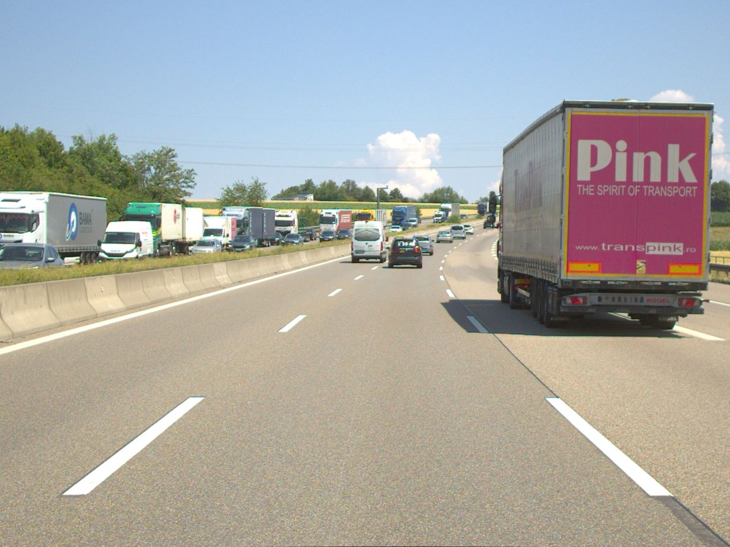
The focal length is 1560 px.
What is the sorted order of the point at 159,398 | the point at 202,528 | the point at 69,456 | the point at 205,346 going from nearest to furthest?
1. the point at 202,528
2. the point at 69,456
3. the point at 159,398
4. the point at 205,346

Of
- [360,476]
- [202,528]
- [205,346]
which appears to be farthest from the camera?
[205,346]

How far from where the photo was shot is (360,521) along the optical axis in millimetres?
8849

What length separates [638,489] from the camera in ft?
32.6

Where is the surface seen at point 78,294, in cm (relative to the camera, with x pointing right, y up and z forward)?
(-545, -40, 2986)

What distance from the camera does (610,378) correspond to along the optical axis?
1856cm

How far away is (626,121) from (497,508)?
1696 centimetres

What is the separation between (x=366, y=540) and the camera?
825 cm

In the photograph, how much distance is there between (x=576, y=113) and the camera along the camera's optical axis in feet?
87.6

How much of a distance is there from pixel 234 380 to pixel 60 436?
5.32 m

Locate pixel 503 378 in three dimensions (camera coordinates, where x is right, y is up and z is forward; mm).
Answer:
(1630, -1224, 18307)

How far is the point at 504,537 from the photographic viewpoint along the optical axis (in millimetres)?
8285

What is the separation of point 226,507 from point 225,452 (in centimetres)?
240

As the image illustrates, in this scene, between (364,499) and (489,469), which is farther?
(489,469)

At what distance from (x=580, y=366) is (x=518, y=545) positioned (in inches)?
483

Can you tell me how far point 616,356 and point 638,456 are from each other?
10.6m

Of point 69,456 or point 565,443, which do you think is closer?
point 69,456

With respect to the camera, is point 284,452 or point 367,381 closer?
point 284,452

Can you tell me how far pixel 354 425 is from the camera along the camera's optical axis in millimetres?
13458

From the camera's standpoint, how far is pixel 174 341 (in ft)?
80.1

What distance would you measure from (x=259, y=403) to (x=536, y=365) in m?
5.78

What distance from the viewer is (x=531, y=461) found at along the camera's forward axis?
11250 millimetres

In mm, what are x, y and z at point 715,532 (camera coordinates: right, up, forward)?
(1927, -1418, 8571)
